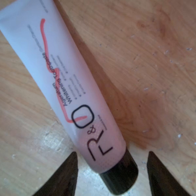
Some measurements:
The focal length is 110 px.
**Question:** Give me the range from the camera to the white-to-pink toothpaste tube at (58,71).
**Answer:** Approximately 8.3 cm

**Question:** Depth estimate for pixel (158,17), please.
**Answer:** Approximately 9.0 cm

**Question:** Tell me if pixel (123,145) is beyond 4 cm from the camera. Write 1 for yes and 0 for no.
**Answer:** 1

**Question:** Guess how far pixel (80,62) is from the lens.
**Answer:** Approximately 8.7 cm

